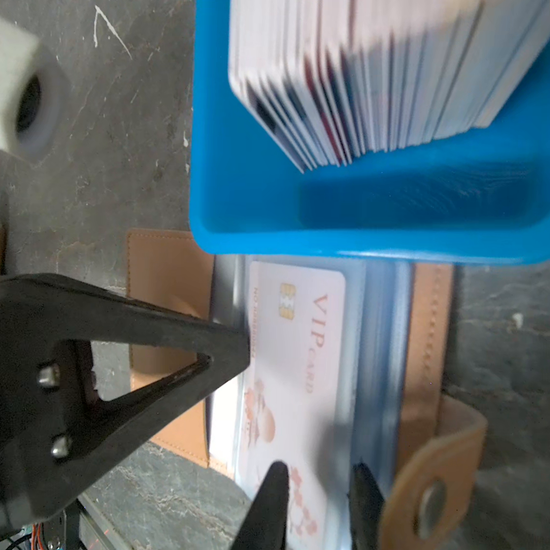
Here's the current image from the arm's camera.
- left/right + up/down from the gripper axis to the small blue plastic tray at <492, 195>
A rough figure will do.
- Move the gripper 5 cm to the right and 7 cm up.
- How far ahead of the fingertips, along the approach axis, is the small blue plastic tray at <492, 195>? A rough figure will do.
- Still 3 cm.
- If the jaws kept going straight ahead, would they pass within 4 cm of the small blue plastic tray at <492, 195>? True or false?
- False
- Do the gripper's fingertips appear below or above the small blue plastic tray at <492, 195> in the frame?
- The gripper's fingertips appear below the small blue plastic tray at <492, 195> in the frame.
